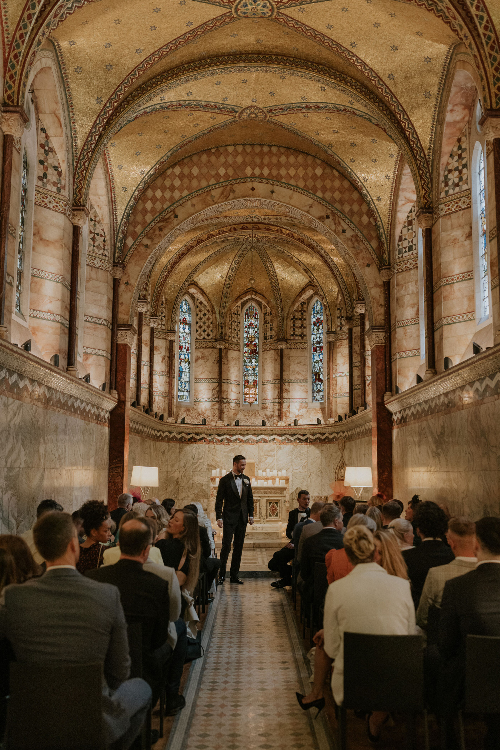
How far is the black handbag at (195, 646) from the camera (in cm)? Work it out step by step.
Endpoints: (197, 630), (194, 659)
Actual size ≈ 24.8 cm
Apparent size = √((197 − 194)² + (659 − 630)²) = 29 px
Focal length ≈ 660 px
Distance = focal length × actual size ÷ apparent size = 660 × 24.8 ÷ 29 = 564.4 cm
